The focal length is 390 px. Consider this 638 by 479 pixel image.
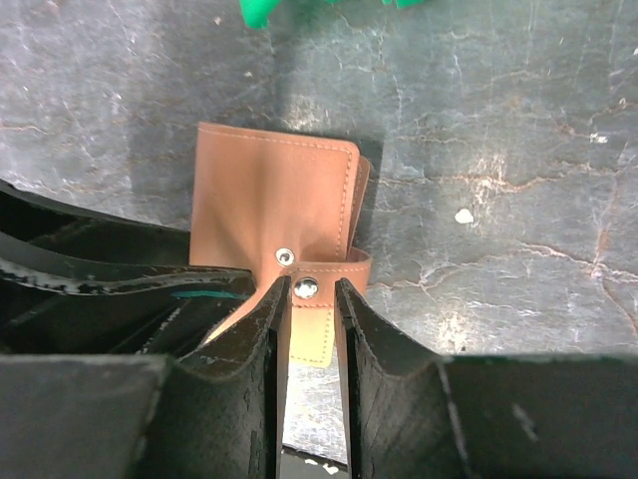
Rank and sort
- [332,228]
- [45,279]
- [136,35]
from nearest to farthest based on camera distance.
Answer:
[45,279], [332,228], [136,35]

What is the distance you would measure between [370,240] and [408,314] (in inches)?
1.57

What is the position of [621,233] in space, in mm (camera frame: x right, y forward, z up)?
(120, 153, 3)

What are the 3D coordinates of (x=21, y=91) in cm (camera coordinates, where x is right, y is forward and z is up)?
(-15.7, 20.6, 8.0)

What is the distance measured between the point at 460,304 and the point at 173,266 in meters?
0.124

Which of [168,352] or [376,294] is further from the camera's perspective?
[376,294]

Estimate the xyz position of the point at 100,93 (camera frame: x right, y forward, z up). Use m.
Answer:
(-0.109, 0.194, 0.074)

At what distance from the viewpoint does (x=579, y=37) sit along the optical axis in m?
0.139

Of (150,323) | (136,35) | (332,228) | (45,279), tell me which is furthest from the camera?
(136,35)

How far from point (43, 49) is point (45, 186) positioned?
0.072m

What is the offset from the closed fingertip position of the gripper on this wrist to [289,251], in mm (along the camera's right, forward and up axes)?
(-10, 16, 13)

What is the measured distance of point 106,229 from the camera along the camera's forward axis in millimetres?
155

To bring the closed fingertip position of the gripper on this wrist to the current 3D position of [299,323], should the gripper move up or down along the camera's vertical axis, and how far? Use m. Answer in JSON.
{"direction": "down", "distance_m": 0.020}

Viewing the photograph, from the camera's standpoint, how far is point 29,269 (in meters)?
0.092

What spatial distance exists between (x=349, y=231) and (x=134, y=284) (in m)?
0.083

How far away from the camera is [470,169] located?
0.526 feet

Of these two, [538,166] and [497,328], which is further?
[497,328]

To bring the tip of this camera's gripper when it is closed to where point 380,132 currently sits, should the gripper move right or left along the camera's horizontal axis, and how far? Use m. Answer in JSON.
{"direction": "right", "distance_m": 0.029}

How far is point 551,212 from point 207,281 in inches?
5.54

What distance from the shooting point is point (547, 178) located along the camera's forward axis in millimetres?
154

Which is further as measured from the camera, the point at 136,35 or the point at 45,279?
the point at 136,35

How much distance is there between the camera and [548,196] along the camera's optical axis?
15.6 cm

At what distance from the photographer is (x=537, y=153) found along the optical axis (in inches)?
6.00

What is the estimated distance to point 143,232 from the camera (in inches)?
6.57

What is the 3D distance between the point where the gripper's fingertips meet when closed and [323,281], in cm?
1.7

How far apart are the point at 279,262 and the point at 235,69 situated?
88mm

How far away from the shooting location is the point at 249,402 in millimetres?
56
